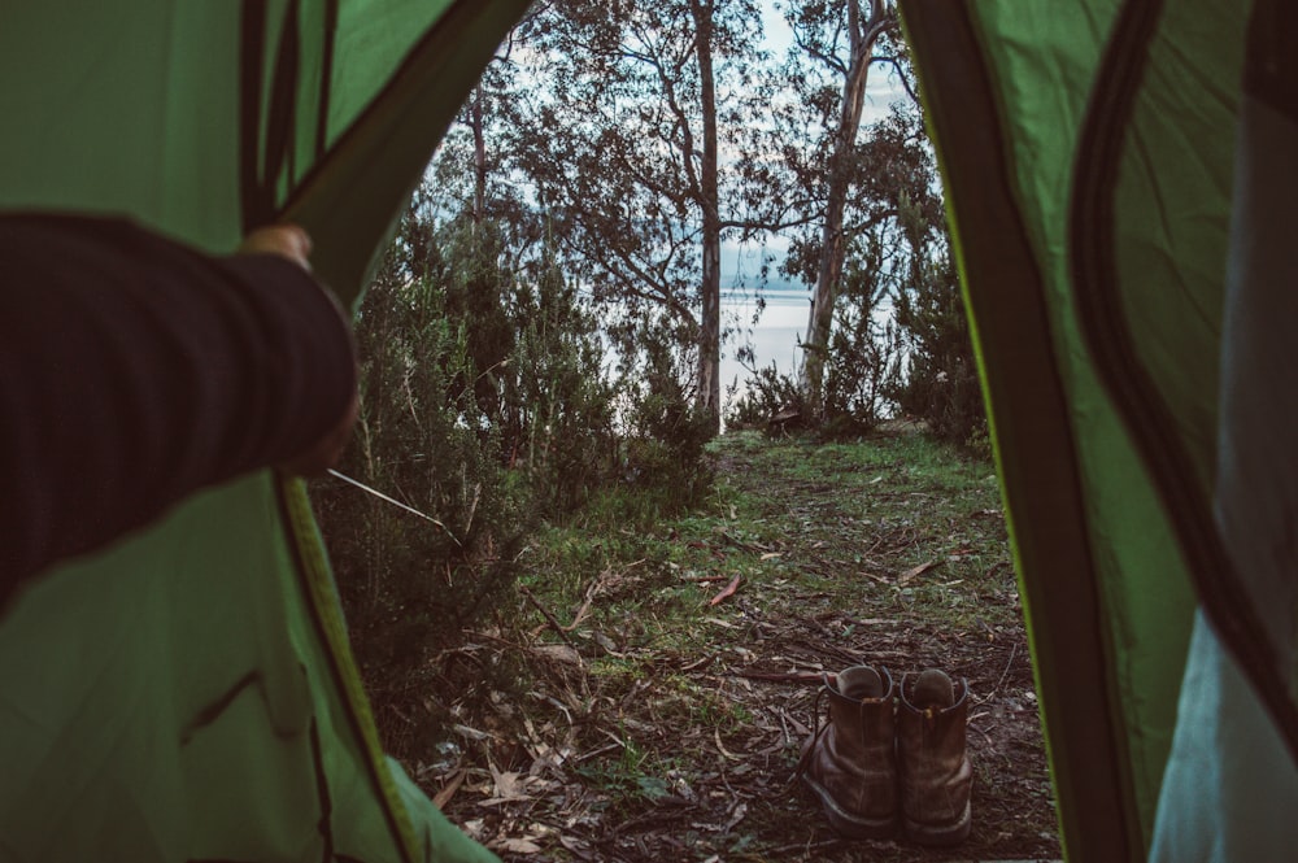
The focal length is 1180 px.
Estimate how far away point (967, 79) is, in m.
1.034
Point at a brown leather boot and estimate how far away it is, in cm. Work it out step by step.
Pixel: (933, 758)
Endpoints: (930, 668), (937, 844)
Apparent span = √((937 − 930)² + (844 − 668)²) = 176 px
True span ≈ 22.0 cm
Depth = focal length × true span ÷ apparent span = 1180 × 22.0 ÷ 176 = 147.5 cm
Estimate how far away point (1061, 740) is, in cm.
105.1
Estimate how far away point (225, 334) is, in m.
0.772
